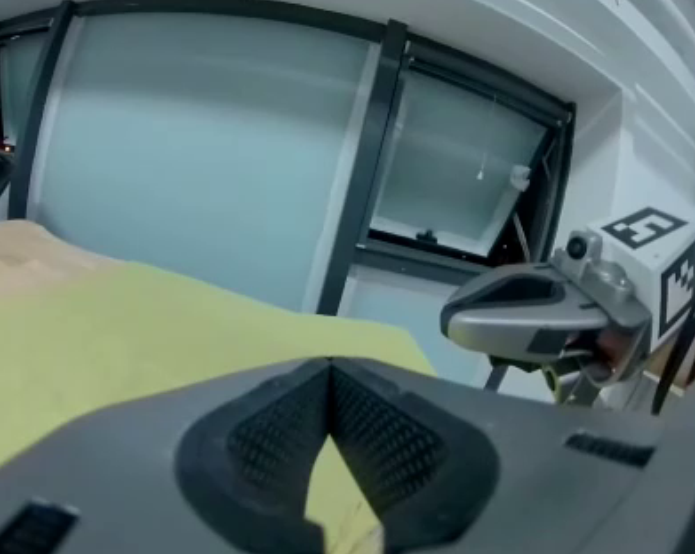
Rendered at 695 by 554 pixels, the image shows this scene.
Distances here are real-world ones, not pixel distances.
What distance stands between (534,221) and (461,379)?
0.808 meters

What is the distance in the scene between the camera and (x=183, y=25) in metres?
0.627

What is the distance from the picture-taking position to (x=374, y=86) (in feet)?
2.429

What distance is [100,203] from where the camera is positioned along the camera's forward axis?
0.817 metres

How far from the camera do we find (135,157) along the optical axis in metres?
0.781

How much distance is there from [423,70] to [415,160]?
38.0 cm

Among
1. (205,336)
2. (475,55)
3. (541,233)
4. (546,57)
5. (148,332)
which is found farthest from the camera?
(541,233)

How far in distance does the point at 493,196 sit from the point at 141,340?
1421 mm

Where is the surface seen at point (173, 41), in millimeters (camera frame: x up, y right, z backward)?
(882, -662, -645)

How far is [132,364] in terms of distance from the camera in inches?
12.62

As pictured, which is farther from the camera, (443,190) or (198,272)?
(443,190)

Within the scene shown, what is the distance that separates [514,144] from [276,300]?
1260 mm

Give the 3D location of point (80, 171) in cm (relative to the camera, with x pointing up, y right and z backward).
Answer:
(40.5, -113.6, -75.9)

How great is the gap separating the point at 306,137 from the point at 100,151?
0.879 metres

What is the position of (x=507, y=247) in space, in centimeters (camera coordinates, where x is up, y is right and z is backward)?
(12.3, 79.4, -123.5)

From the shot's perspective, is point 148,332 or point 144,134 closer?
point 148,332

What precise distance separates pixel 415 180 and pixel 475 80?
0.486 meters

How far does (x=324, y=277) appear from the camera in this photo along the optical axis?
947 millimetres

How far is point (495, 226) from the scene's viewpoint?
4.144 feet

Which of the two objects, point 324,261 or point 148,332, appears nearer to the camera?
point 148,332

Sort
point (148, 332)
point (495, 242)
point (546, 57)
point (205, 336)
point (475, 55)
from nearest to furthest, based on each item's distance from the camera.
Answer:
point (148, 332)
point (205, 336)
point (546, 57)
point (475, 55)
point (495, 242)

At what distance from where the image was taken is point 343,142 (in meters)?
0.870

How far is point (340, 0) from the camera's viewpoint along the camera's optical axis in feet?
1.965
